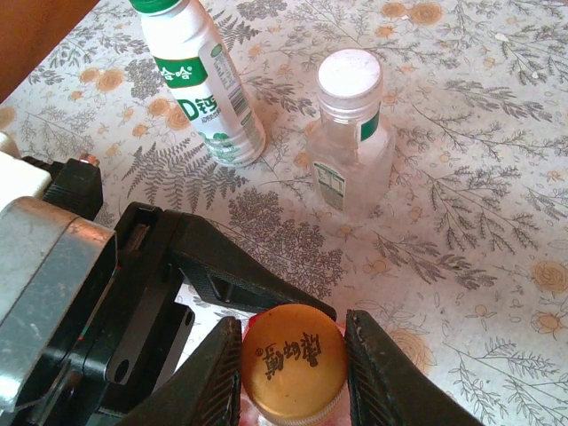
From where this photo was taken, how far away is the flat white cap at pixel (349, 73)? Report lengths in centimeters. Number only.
20.2
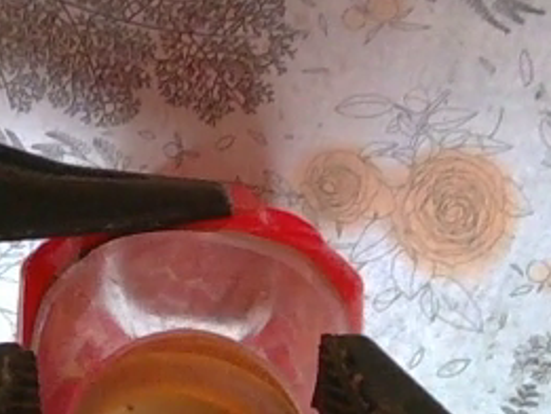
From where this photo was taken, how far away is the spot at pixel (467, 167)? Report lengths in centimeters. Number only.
31.0
